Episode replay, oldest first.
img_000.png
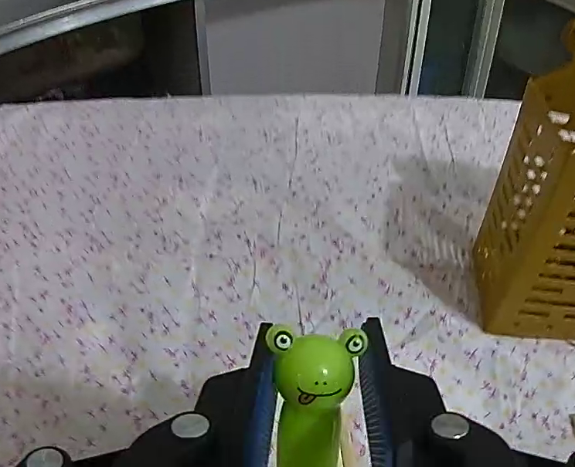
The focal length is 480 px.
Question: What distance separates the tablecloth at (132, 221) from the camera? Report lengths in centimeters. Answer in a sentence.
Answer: The distance from the camera to the tablecloth at (132, 221) is 32.5 cm.

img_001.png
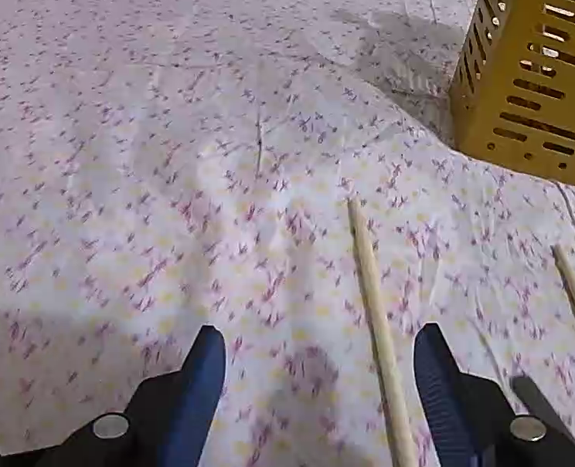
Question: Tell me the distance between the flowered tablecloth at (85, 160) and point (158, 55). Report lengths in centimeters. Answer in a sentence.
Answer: The direct distance between the flowered tablecloth at (85, 160) and point (158, 55) works out to 10.1 cm.

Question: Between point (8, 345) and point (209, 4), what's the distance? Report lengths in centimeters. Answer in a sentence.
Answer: In the real scene, point (8, 345) and point (209, 4) are separated by 29.1 cm, point to point.

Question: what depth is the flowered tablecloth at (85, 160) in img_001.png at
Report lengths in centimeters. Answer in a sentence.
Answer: The camera sees the flowered tablecloth at (85, 160) in img_001.png at a depth of 22.5 cm.

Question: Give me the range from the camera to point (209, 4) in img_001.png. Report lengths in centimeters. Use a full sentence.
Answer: The distance from the camera to point (209, 4) in img_001.png comes out to 34.2 cm.

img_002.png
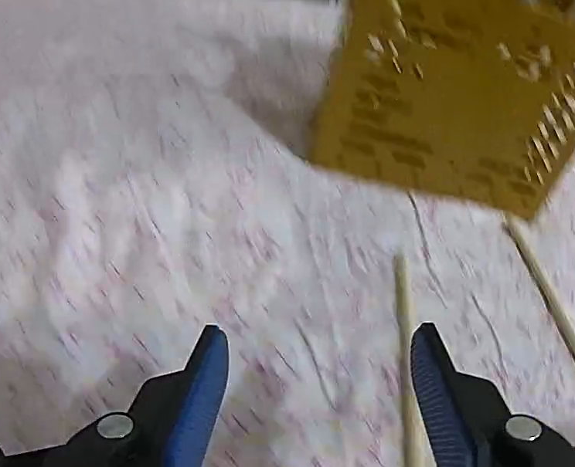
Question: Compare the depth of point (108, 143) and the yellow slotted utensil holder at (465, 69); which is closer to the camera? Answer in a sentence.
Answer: Of point (108, 143) and the yellow slotted utensil holder at (465, 69), the shallower in depth is the yellow slotted utensil holder at (465, 69).

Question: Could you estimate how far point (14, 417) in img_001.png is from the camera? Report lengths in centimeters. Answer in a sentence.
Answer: Point (14, 417) in img_001.png lies at roughly 14.4 cm from the camera.

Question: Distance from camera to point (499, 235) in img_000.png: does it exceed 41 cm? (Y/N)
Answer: N.

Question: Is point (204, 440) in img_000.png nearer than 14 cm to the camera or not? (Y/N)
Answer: Y.

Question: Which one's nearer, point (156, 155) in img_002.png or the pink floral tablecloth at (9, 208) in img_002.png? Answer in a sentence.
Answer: Depth-wise, of point (156, 155) in img_002.png and the pink floral tablecloth at (9, 208) in img_002.png, the nearer is the pink floral tablecloth at (9, 208) in img_002.png.

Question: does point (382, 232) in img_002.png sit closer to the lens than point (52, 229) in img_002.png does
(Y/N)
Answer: N.

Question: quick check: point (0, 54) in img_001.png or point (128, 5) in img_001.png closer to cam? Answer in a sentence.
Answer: Between point (128, 5) in img_001.png and point (0, 54) in img_001.png, the nearer to the camera turns out to be point (0, 54) in img_001.png.

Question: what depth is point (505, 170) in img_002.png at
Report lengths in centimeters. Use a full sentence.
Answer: The distance from the camera to point (505, 170) in img_002.png comes out to 26.1 cm.

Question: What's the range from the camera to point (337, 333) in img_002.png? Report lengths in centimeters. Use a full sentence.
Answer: The distance from the camera to point (337, 333) in img_002.png comes out to 20.6 cm.

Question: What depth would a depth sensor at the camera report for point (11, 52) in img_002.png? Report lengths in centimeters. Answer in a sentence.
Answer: The range from the camera to point (11, 52) in img_002.png is 30.9 cm.

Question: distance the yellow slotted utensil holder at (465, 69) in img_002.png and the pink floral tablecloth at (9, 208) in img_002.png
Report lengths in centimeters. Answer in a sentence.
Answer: The distance from the yellow slotted utensil holder at (465, 69) in img_002.png to the pink floral tablecloth at (9, 208) in img_002.png is 24.2 cm.

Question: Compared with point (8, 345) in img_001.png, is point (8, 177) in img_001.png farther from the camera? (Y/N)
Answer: Y.

